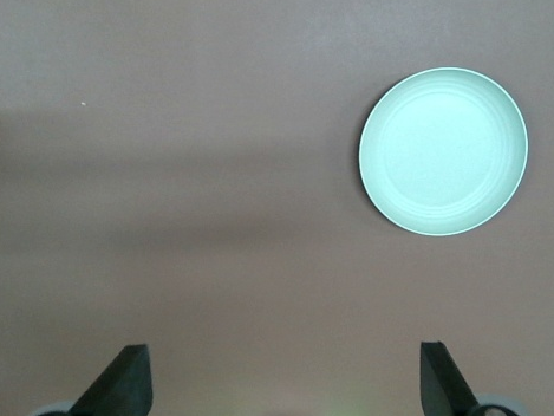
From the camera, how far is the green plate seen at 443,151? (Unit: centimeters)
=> 59.8 centimeters
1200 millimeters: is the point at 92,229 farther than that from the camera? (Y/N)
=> N
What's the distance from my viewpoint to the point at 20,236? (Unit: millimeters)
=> 684 millimeters
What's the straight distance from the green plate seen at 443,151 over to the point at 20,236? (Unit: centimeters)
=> 60.7 centimeters
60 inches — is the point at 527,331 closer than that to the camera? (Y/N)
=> Y
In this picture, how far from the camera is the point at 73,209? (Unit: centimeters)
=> 66.7 centimeters
